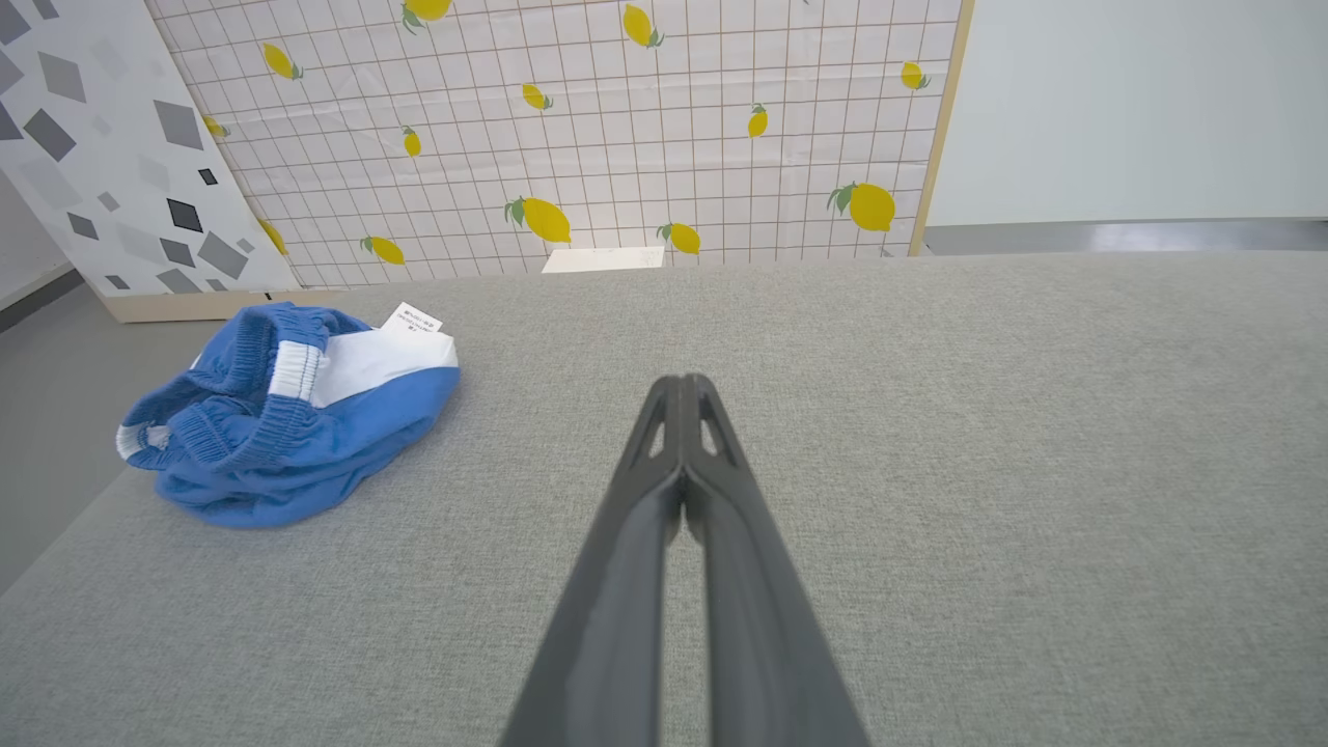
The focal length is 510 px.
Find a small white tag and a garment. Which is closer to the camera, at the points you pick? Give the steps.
Small white tag: pixel (408, 320), depth ≈ 30.9 cm
Garment: pixel (311, 392), depth ≈ 24.4 cm
Depths: 24.4 < 30.9
Answer: garment
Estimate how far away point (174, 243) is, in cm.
104.7
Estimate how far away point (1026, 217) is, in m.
1.057
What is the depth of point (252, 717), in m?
0.192
